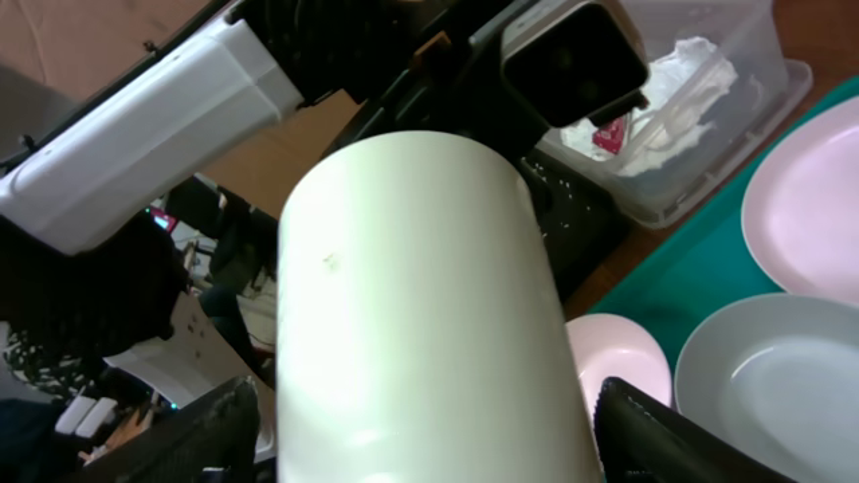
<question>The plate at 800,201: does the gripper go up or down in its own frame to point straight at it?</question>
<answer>down</answer>
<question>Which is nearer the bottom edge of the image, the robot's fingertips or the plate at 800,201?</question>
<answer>the robot's fingertips</answer>
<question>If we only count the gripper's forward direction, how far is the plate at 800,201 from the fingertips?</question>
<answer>24.0 cm</answer>
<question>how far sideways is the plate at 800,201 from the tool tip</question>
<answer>28.3 cm to the right</answer>
